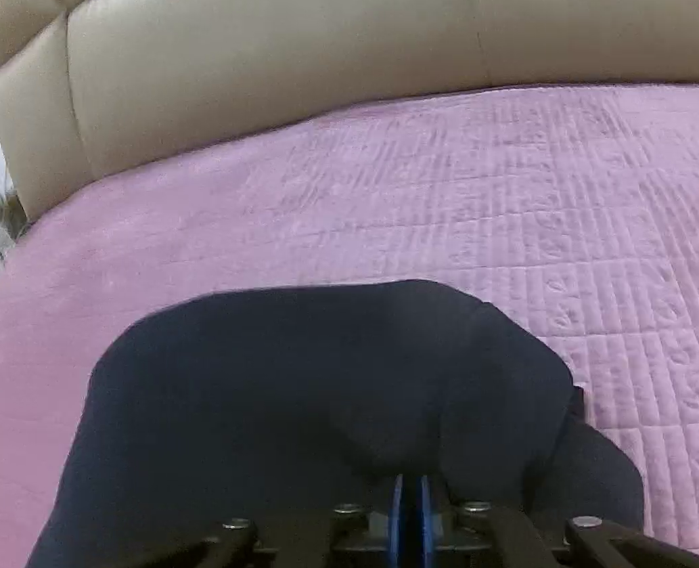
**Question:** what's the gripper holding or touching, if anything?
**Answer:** It seems to be touching a dark piece of fabric, maybe gripping it.

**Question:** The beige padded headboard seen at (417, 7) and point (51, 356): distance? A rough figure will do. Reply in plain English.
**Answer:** I get 58 cm.

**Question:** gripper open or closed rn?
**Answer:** Looks nearly closed

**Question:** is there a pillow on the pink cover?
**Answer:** No, I don't see a pillow on it.

